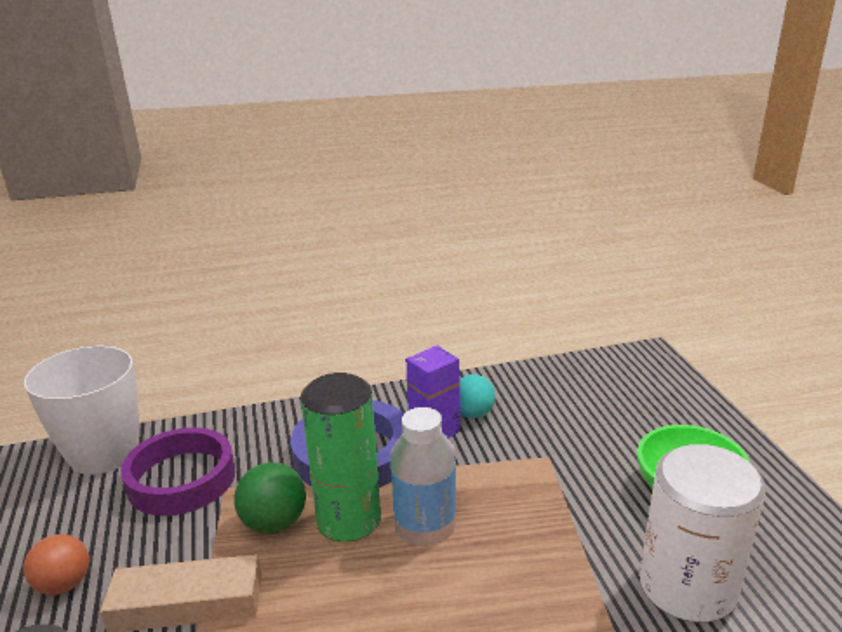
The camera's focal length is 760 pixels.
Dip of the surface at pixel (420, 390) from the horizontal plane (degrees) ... 90
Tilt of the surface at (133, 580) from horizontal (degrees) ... 0
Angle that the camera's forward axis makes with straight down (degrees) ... 62
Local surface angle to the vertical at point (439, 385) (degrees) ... 0
